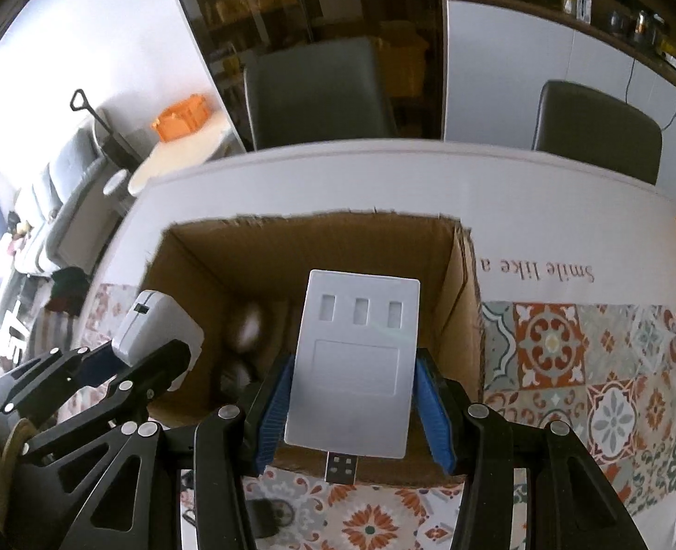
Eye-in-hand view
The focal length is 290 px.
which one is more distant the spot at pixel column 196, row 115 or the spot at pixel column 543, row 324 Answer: the spot at pixel column 196, row 115
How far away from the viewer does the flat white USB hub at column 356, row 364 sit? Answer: 98 mm
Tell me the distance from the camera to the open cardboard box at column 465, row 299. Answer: 157 mm
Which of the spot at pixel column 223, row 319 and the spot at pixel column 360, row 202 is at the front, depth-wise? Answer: the spot at pixel column 223, row 319
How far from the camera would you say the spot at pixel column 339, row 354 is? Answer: 100 mm
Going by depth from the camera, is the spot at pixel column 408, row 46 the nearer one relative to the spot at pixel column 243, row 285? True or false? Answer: false
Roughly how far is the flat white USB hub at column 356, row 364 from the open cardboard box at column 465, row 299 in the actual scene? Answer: 92 mm
